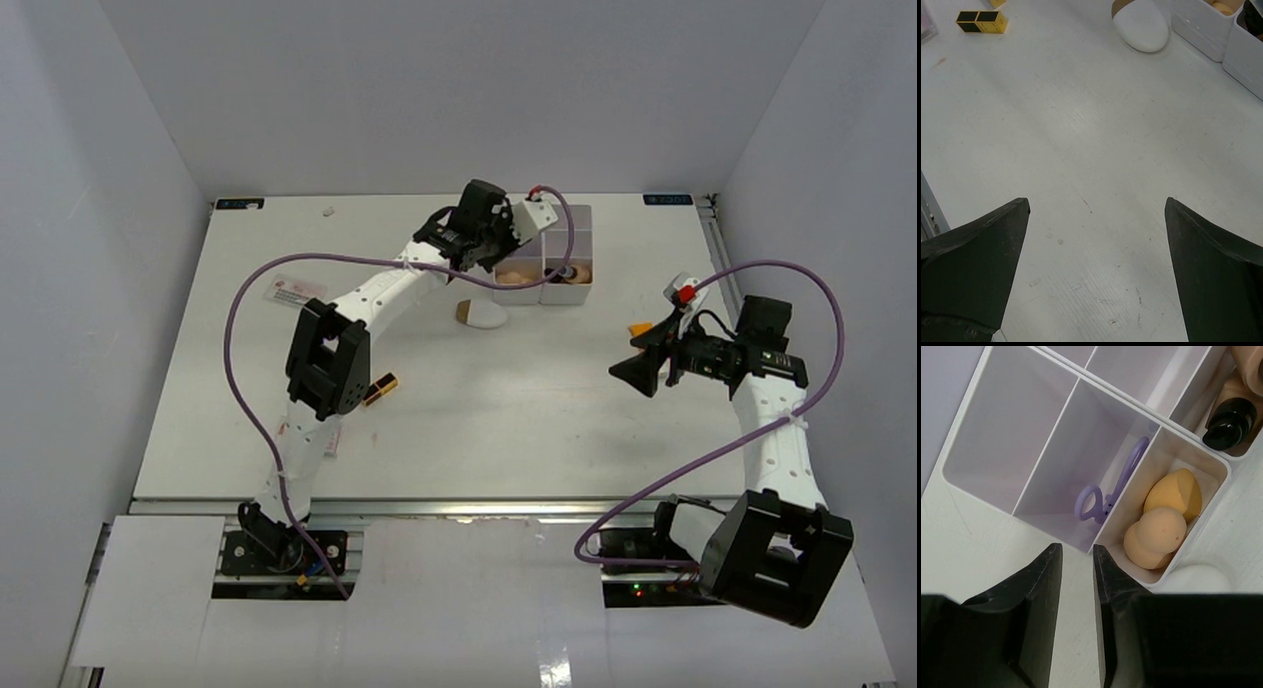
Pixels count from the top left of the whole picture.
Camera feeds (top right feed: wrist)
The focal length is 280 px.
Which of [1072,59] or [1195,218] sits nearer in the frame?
[1195,218]

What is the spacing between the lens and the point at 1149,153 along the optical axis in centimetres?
32.3

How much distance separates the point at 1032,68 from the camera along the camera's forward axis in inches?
16.05

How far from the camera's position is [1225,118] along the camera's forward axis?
313 millimetres

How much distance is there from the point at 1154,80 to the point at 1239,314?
0.326 meters

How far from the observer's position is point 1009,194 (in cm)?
35.3

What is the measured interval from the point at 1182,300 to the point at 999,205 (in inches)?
11.07

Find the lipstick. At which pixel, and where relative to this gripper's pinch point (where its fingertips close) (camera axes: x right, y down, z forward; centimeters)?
[982, 21], offset (-16.9, -24.6, 28.4)

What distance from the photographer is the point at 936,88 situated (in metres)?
0.444

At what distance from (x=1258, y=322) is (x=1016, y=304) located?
29.8 centimetres

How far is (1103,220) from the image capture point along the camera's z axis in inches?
12.29

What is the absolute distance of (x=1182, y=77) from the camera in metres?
0.343

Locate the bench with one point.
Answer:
[1093, 142]

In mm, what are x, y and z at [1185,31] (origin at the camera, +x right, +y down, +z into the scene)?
(117, -175, 345)

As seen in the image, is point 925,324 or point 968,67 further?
point 968,67

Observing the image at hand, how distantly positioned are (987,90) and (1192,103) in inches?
11.33

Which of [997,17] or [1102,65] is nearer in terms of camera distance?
[1102,65]

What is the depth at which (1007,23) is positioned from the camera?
45.0 centimetres

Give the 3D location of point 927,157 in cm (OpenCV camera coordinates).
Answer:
(-23.1, -1.8, 40.4)
